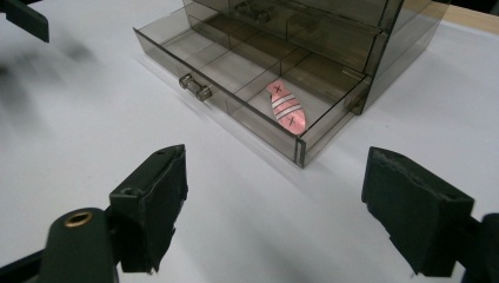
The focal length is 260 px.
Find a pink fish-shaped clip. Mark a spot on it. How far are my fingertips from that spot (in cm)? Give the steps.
Where the fingertips would meet: at (269, 161), depth ≈ 11.2 cm
Pink fish-shaped clip: at (286, 106), depth ≈ 20.8 cm
Ahead = object depth - fingertip depth = 20.8 - 11.2 = 9.6 cm
Right of the fingertips ≈ 2.2 cm
Down from the fingertips ≈ -3.7 cm
Total distance = √(ahead² + right² + down²) = √(9.6² + 2.2² + (-3.7)²) = 10.5 cm
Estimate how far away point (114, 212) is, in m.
0.063
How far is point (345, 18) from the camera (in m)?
0.169
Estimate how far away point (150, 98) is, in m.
0.241
